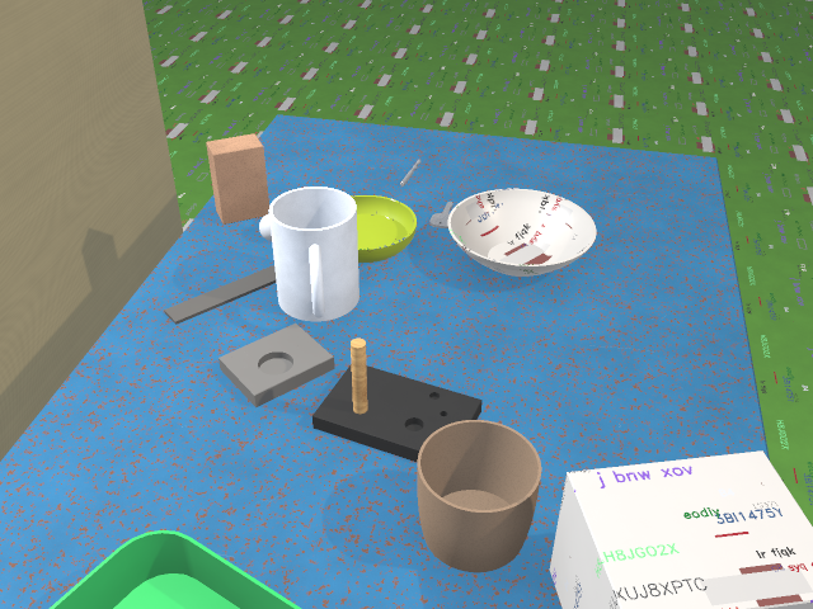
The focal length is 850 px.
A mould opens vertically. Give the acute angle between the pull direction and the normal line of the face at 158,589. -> 0°
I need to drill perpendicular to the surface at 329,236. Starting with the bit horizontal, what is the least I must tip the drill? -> 0°
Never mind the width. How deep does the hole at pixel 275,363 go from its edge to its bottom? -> 7 mm
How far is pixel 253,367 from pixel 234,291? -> 123 mm
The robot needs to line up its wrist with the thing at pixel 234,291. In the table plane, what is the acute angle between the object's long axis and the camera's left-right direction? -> 39°
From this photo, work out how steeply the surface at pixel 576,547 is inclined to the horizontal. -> 90°
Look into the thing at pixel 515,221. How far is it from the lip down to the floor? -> 38 mm
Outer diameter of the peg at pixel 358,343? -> 11 mm
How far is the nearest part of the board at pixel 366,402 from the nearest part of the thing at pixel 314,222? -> 51 mm
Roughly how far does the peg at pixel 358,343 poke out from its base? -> 65 mm
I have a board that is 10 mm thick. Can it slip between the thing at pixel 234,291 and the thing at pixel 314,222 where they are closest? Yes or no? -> no
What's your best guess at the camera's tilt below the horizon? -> 37°
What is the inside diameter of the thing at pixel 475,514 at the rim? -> 74 mm
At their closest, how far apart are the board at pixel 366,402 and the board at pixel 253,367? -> 17 mm
